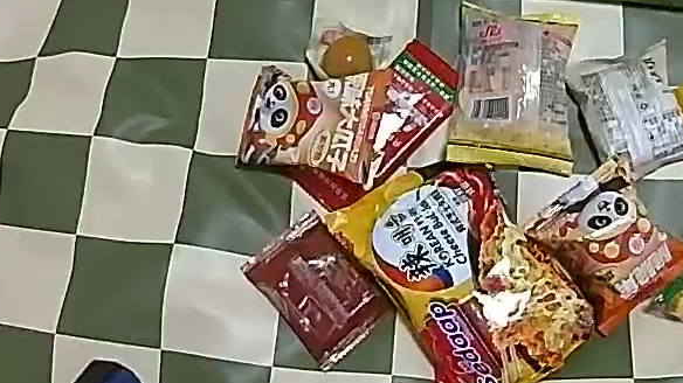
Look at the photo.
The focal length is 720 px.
To shrink the gap between the yellow noodle packet located at (467,293) and the grey packet located at (636,110), which way in the picture should the yellow noodle packet located at (467,293) be slid, left or right?
Right

Sorting by position in the frame with the lowest in the image listed first, which of the grey packet located at (636,110) or the panda packet located at (613,246) comes first?
The panda packet

After the yellow noodle packet located at (467,293) and the grey packet located at (636,110) trade places, the grey packet located at (636,110) ends up on which side of where it started in the image, left or right?
Left

